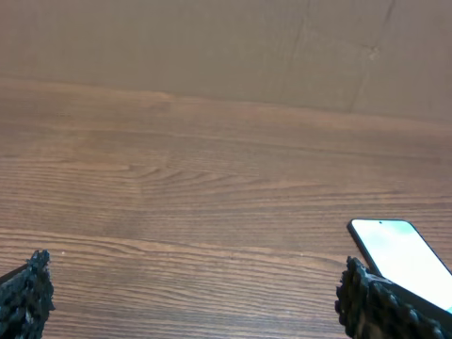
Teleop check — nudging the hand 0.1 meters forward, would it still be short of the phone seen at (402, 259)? Yes
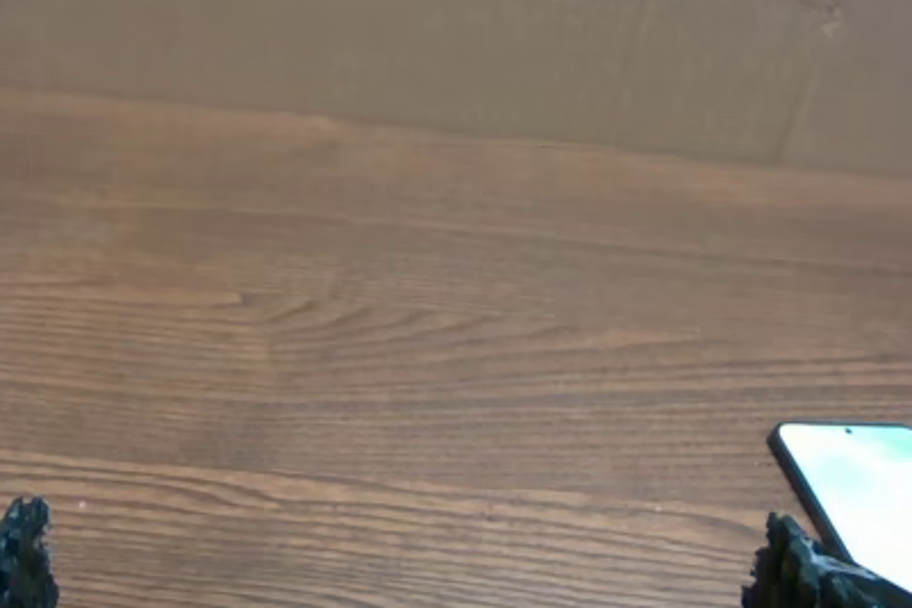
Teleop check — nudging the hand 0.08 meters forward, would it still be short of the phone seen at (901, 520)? Yes
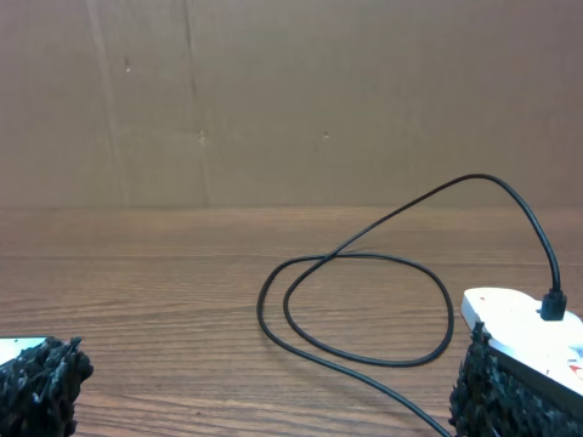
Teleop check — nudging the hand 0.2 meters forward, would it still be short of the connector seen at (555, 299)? No
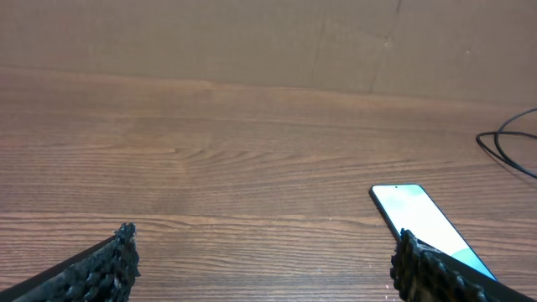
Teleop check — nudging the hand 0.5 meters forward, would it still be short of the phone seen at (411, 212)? No
